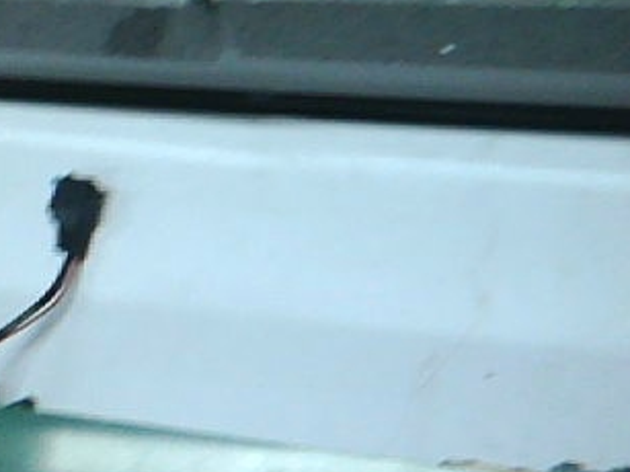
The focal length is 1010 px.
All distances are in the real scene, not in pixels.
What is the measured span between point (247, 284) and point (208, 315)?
2.2cm

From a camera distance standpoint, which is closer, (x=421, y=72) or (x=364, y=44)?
(x=364, y=44)

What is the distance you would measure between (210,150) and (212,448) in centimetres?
18.4

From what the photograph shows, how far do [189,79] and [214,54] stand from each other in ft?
0.19

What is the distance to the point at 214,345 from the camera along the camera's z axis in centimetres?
42.4

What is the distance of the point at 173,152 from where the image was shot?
47.9 centimetres

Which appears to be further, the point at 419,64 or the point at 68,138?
the point at 68,138

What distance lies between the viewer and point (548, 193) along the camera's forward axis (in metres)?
0.43

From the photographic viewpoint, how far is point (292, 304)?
42.8cm

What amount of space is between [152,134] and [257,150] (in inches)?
2.15

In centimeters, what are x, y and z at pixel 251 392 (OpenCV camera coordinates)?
(-2.6, 6.4, 41.1)

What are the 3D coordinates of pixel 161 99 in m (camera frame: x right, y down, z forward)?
(-0.075, -0.067, 0.496)

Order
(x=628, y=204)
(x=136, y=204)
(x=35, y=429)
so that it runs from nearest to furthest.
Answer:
(x=35, y=429) → (x=628, y=204) → (x=136, y=204)

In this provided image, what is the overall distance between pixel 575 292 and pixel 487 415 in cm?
6.2

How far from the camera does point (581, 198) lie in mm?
425

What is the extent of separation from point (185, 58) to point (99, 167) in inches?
3.36

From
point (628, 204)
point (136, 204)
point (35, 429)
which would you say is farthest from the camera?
point (136, 204)

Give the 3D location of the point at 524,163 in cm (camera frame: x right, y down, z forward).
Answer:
(9.0, -3.1, 43.9)

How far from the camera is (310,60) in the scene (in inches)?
16.36

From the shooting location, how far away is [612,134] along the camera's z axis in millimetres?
437

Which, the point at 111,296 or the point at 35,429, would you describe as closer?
the point at 35,429

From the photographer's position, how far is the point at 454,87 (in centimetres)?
43.9

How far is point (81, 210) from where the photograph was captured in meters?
0.46
